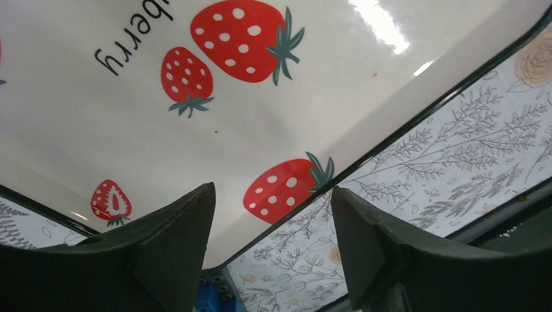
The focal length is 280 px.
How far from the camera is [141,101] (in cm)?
18.1

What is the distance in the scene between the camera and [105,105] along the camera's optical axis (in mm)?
181

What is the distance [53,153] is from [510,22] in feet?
1.017

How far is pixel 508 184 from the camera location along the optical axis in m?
0.243

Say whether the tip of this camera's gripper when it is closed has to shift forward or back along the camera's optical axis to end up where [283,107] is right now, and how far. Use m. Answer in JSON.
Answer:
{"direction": "forward", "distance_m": 0.040}

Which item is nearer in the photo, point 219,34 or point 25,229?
point 219,34

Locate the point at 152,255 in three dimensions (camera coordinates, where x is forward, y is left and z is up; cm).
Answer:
(7.3, 3.3, -2.5)

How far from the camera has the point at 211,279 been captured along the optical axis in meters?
0.270

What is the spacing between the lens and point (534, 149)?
0.225m

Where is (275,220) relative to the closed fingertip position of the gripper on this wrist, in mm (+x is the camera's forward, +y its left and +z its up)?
(82, 0, -32)

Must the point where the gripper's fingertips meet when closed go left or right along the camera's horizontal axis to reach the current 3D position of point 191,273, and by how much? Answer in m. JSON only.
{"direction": "left", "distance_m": 0.031}

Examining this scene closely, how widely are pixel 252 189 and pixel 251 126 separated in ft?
0.182

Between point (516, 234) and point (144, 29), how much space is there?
0.371 m

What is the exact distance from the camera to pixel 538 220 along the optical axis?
0.269 meters

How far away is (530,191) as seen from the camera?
9.83 inches

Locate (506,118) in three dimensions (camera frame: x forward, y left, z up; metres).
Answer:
(0.208, -0.172, 0.030)

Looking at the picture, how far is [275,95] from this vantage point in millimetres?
185

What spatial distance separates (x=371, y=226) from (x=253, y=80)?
0.401 feet

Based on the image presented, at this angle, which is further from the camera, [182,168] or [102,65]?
[182,168]

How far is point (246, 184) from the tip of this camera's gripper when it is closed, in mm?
76

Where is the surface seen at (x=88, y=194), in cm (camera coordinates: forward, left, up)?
(21.8, 14.8, -2.8)

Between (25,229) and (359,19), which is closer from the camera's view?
(359,19)

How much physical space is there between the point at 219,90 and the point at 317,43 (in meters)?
0.068

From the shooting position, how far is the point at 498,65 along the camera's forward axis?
16.9 centimetres

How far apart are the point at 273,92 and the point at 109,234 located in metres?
0.129
